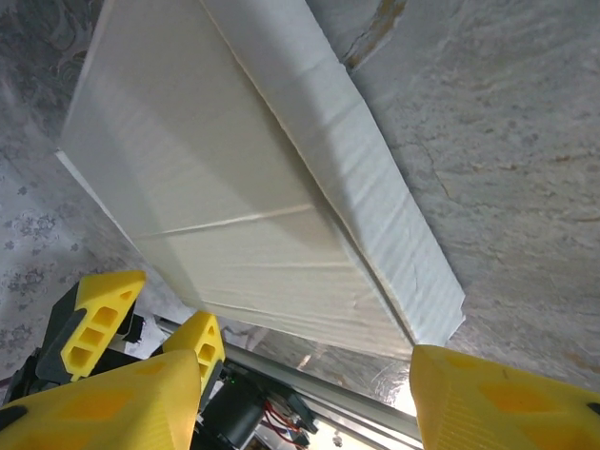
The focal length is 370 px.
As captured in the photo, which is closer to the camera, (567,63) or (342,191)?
(567,63)

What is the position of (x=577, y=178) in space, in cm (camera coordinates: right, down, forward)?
(6.1, -1.0, 8.1)

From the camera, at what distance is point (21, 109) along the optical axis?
0.327 m

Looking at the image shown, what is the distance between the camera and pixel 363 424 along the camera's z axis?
29.9 cm

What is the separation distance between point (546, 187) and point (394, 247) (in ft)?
0.131

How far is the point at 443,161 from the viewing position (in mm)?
99

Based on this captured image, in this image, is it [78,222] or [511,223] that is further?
[78,222]

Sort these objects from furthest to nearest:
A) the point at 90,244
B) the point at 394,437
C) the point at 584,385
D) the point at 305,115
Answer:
the point at 90,244 → the point at 394,437 → the point at 584,385 → the point at 305,115

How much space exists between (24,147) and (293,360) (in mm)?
391

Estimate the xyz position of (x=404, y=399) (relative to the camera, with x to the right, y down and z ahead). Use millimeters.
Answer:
(60, 101, 214)

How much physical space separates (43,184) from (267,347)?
0.402 m

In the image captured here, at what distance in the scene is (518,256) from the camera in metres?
0.103

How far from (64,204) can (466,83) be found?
54.1cm

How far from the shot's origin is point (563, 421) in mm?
58

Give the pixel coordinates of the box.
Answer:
(233, 186)

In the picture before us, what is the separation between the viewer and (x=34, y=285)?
1.922ft

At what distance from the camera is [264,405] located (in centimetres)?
43.0

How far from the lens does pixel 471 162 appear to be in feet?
0.308
